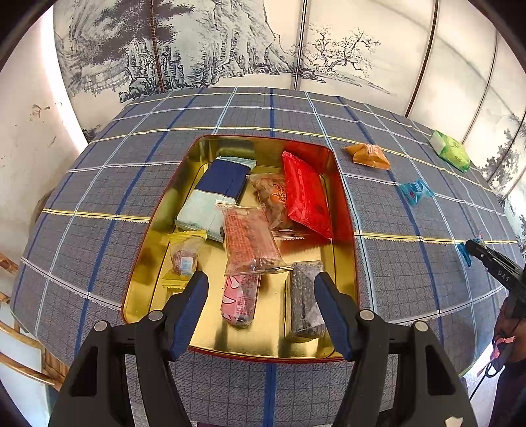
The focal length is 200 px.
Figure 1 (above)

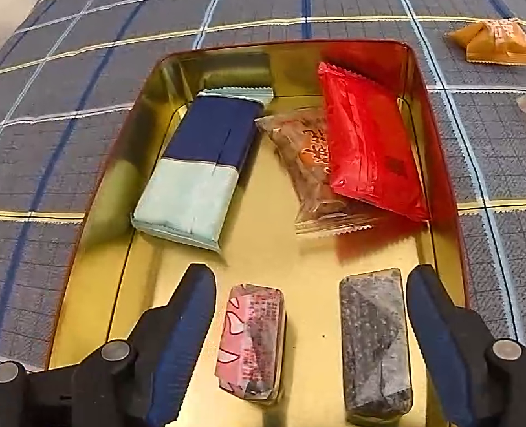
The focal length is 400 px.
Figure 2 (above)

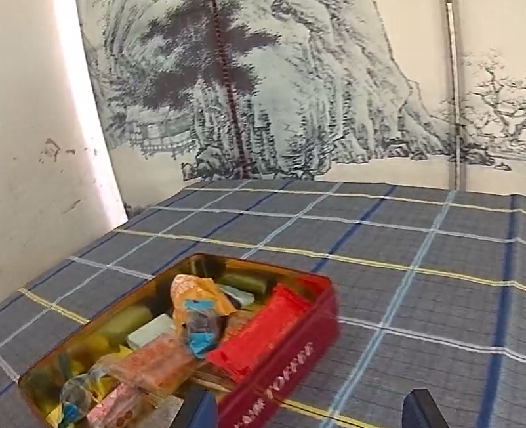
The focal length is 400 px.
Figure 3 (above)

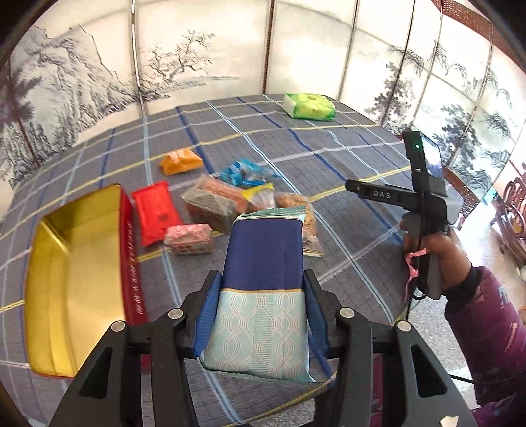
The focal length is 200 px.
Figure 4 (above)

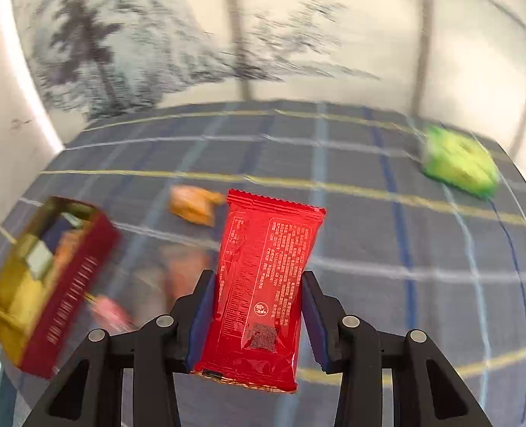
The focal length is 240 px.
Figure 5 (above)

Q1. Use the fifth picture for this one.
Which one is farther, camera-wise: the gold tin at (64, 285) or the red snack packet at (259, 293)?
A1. the gold tin

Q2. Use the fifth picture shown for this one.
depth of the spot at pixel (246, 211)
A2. 13.9cm

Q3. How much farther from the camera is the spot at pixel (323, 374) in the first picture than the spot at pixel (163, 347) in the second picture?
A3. 5.3cm

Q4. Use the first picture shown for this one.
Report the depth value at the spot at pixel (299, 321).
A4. 13.2cm

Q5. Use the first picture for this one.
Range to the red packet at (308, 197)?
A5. 20.8cm

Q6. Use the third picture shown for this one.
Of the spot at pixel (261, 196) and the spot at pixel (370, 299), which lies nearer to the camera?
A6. the spot at pixel (370, 299)

